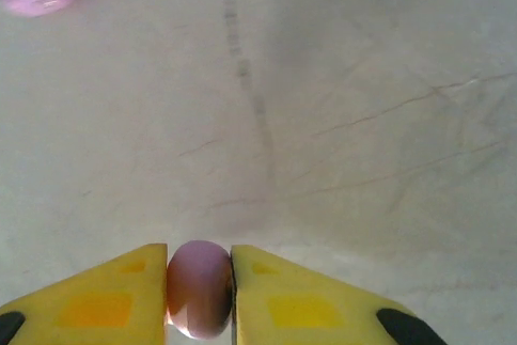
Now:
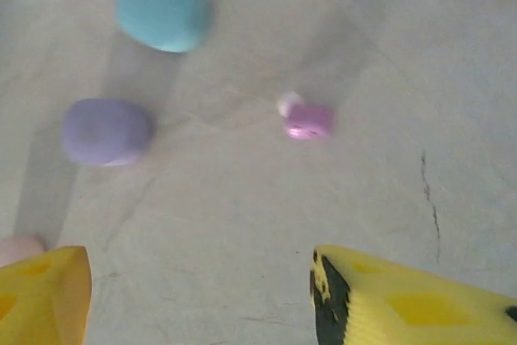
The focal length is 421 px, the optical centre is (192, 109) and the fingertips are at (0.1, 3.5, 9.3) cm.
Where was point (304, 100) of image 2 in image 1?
out of view
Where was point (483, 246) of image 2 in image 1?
[334, 152]
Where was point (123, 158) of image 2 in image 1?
out of view
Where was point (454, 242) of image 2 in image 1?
[293, 153]
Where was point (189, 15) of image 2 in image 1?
out of view
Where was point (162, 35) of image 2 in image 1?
out of view
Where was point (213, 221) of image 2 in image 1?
out of view
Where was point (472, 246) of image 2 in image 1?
[319, 154]
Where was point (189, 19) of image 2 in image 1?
out of view
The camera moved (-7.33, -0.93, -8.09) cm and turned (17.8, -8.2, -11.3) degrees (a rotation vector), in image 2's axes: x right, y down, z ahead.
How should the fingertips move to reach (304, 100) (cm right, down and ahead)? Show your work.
Match in image 1: out of view, so can't triangulate
Depth by eye ≈ 20.6 cm
Right of the camera = (x − centre x) × depth / focal length = (304 − 192) × 20.6 / 421 = 5.5 cm
Down from the camera = (y − centre y) × depth / focal length = (100 − 109) × 20.6 / 421 = -0.4 cm
From the fingertips = (right, down, depth) − fingertips = (5.5, -0.4, 20.6) − (0.1, 3.5, 9.3) = (5.4, -3.9, 11.3) cm
If I closed now, would that point be between the fingertips? no
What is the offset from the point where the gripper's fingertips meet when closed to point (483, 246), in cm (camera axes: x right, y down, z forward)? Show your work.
Match in image 1: (334, 152)
Lens distortion: small
Without the rotation = (334, 152) rotated by (-17.8, 8.2, 11.3) degrees = (396, 340)
Disparity in y = 340 − 246 = 94 px
Pixels from centre = 340 − 109 = 231 px
Depth = (focal length × move down − pixels from centre × move ahead) / disparity = (421 × (-0.93) − 231 × (-8.09)) / 94 = (-391.53 − (-1868.79)) / 94 = 1477.26 / 94 = 15.7 cm
Right of the camera ≈ 11.0 cm
Down from the camera ≈ 5.2 cm
From the fingertips = (right, down, depth) − fingertips = (11.0, 5.2, 15.7) − (0.1, 3.5, 9.3) = (10.9, 1.7, 6.4) cm
If I closed now, would that point be between the fingertips? no
